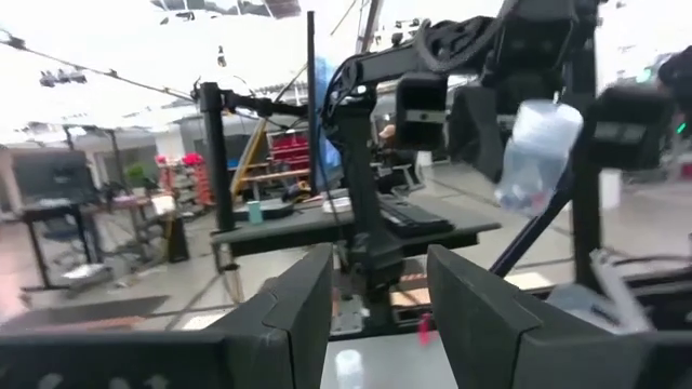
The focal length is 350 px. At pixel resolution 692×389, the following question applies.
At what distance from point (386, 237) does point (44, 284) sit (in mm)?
4321

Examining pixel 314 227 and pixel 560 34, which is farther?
pixel 314 227

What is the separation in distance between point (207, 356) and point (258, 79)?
4576 millimetres

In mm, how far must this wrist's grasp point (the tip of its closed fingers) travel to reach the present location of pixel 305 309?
46

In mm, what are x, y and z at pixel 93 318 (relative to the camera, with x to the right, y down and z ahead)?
(-2071, 979, 2807)

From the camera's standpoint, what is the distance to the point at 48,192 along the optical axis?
3315mm

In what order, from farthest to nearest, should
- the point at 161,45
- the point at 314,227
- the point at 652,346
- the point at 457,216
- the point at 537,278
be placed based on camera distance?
the point at 161,45
the point at 457,216
the point at 314,227
the point at 537,278
the point at 652,346

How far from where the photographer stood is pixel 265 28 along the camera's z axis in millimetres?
4065

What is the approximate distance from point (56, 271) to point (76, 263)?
208 millimetres

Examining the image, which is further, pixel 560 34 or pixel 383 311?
pixel 383 311

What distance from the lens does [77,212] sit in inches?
138.62

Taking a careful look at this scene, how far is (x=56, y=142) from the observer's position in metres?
4.086

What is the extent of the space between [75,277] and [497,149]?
14.654ft

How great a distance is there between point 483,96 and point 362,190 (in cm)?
33.7

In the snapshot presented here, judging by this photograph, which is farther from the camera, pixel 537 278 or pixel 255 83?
pixel 255 83

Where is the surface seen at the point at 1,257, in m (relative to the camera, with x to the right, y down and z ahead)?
(-4.336, 0.753, 4.333)

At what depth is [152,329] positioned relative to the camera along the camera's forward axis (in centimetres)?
250.5

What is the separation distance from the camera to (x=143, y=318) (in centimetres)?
269.7

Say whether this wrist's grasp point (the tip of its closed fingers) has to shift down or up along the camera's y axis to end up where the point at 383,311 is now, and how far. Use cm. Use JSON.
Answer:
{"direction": "down", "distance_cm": 18.2}

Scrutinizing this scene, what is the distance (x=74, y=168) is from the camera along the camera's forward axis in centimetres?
350.6

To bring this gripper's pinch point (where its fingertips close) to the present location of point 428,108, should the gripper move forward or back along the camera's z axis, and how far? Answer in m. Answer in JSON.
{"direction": "forward", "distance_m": 0.169}

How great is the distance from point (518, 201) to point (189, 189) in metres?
4.775

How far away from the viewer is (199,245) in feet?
14.232

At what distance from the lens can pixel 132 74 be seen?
3.947 m

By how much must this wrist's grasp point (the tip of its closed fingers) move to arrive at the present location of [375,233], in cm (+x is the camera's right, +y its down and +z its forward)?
(3.4, 4.2, 47.6)

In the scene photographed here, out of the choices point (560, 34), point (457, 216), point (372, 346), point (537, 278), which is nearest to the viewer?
point (560, 34)

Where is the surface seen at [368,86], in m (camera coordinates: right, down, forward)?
(0.027, -0.156, 0.494)
